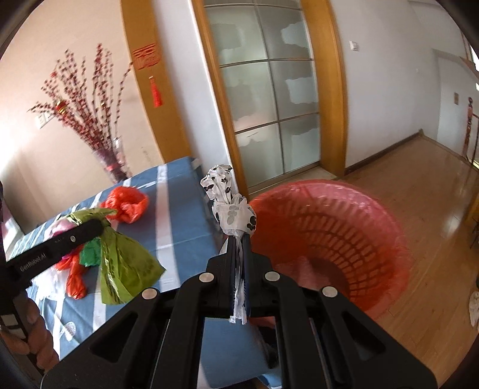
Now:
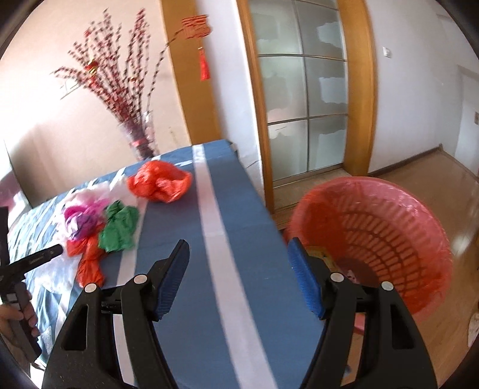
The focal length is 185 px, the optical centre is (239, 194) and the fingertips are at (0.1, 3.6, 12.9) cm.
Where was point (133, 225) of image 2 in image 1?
[105, 243]
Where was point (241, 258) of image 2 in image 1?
[182, 267]
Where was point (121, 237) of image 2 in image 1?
[97, 254]
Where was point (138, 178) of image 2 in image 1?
[108, 203]
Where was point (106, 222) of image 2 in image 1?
[85, 242]
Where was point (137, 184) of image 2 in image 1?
[107, 209]
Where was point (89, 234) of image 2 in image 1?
[73, 253]
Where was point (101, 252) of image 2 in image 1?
[83, 268]
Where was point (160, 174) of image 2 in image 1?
[124, 199]
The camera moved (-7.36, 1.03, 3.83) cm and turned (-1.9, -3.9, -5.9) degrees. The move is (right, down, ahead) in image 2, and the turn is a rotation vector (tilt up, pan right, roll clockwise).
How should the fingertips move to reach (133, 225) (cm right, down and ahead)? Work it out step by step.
Match in image 1: (105, 243)
Lens distortion: too large to triangulate
Depth by eye ≈ 26.1 cm
Right of the camera ≈ -17.1 cm
Down from the camera ≈ 4.9 cm
Offset = (right, down, depth) − fingertips = (-17.1, 4.9, 26.1) − (0.1, 3.6, 12.9) = (-17.2, 1.3, 13.2) cm
Would closing now pinch that exact spot? no
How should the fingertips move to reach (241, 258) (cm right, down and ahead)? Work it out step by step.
Match in image 1: (182, 267)
Lens distortion: too large to triangulate
Depth by eye ≈ 20.1 cm
Right of the camera ≈ 0.3 cm
Down from the camera ≈ 7.2 cm
Offset = (right, down, depth) − fingertips = (0.3, 7.2, 20.1) − (0.1, 3.6, 12.9) = (0.2, 3.6, 7.2) cm
Would closing now pinch that exact spot? no
